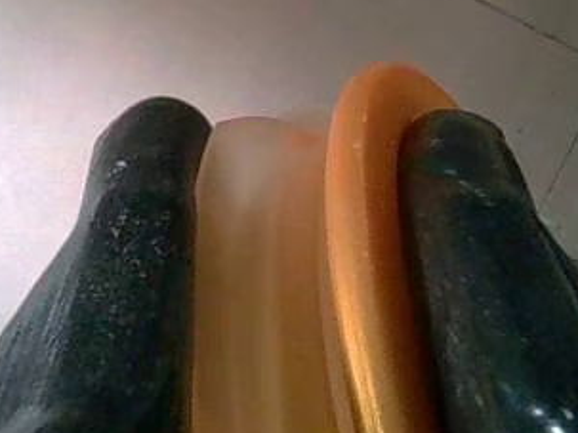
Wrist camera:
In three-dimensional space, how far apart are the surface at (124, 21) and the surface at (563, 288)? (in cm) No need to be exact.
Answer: 65 centimeters
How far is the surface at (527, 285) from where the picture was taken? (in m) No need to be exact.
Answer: 0.06 meters
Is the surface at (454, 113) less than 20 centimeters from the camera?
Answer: yes
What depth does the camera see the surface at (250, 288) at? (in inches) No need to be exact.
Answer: 3 inches
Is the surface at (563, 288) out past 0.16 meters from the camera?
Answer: no
